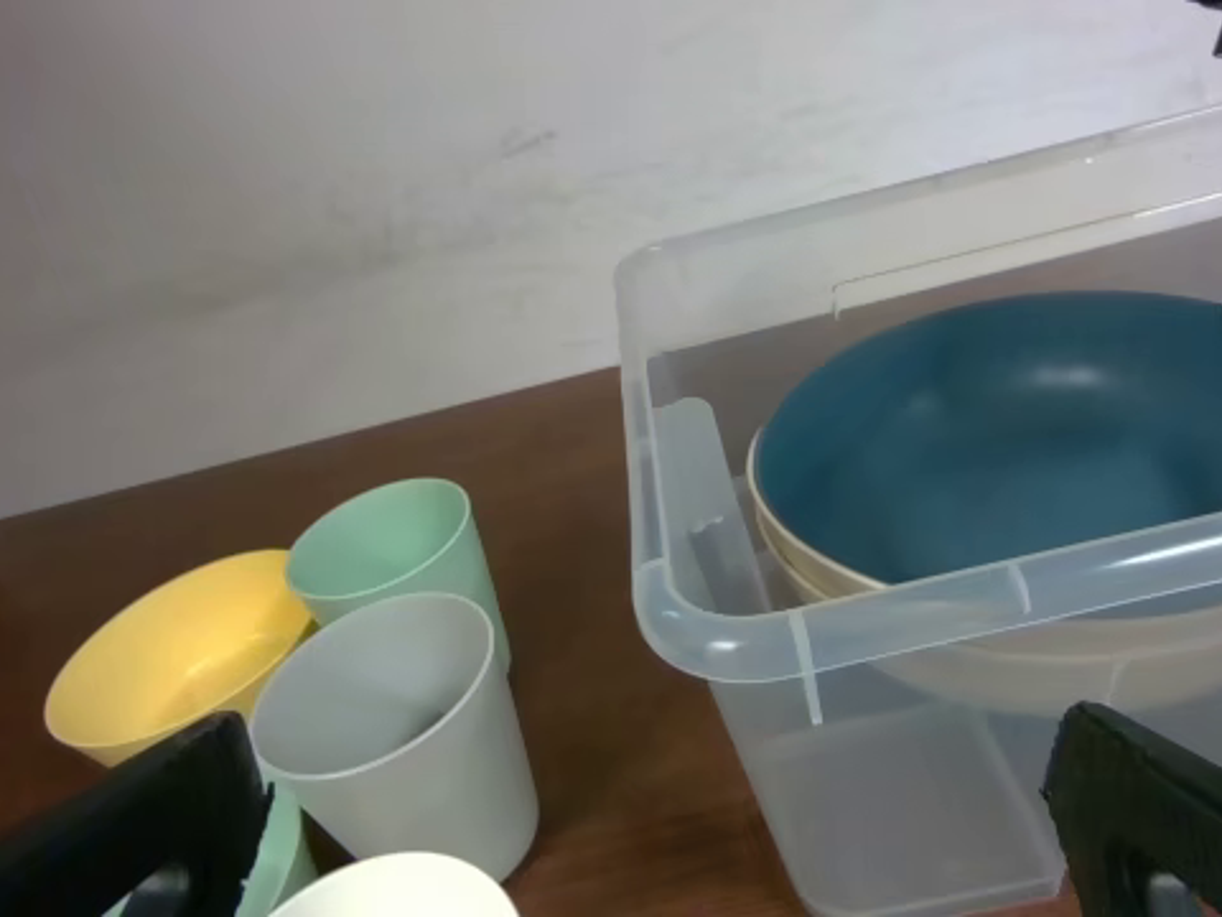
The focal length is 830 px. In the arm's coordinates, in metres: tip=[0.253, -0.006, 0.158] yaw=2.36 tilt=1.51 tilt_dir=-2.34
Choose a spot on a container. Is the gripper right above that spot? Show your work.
Container: at (892, 755)
Spot straight below the gripper: below the picture
Error right in the picture ~ 0.035 m
Error up in the picture ~ 0.071 m
Picture right, in the arm's axes = (cos(yaw), sin(yaw)) = (cos(2.36), sin(2.36)) = (-0.710, 0.704)
Picture up, in the arm's axes = (-sin(yaw), cos(yaw)) = (-0.704, -0.710)
Move = error right * picture right + error up * picture up = 0.035 * (-0.710, 0.704) + 0.071 * (-0.704, -0.710) = (-0.075, -0.026) m
Goal = tip + move = (0.253, -0.006) + (-0.075, -0.026) = (0.178, -0.032) m
Distance to move = sqrt((-0.075)**2 + (-0.026)**2) = 0.079 m
Lined up (within 0.02 m)? 0.079 >= 0.02, so no
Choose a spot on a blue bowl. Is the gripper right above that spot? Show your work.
Blue bowl: at (1050, 421)
Spot straight below the gripper: below the picture
Error right in the picture ~ 0.145 m
Error up in the picture ~ 0.260 m
Picture right, in the arm's axes = (cos(yaw), sin(yaw)) = (cos(2.36), sin(2.36)) = (-0.710, 0.704)
Picture up, in the arm's axes = (-sin(yaw), cos(yaw)) = (-0.704, -0.710)
Move = error right * picture right + error up * picture up = 0.145 * (-0.710, 0.704) + 0.260 * (-0.704, -0.710) = (-0.286, -0.083) m
Goal = tip + move = (0.253, -0.006) + (-0.286, -0.083) = (-0.033, -0.089) m
Distance to move = sqrt((-0.286)**2 + (-0.083)**2) = 0.298 m
Lined up (within 0.02 m)? 0.298 >= 0.02, so no
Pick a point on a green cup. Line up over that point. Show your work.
Green cup: at (393, 546)
Spot straight below the gripper: below the picture
Error right in the picture ~ -0.147 m
Error up in the picture ~ 0.229 m
Picture right, in the arm's axes = (cos(yaw), sin(yaw)) = (cos(2.36), sin(2.36)) = (-0.710, 0.704)
Picture up, in the arm's axes = (-sin(yaw), cos(yaw)) = (-0.704, -0.710)
Move = error right * picture right + error up * picture up = -0.147 * (-0.710, 0.704) + 0.229 * (-0.704, -0.710) = (-0.057, -0.266) m
Goal = tip + move = (0.253, -0.006) + (-0.057, -0.266) = (0.196, -0.272) m
Distance to move = sqrt((-0.057)**2 + (-0.266)**2) = 0.272 m
Lined up already (within 0.02 m)? 0.272 >= 0.02, so no
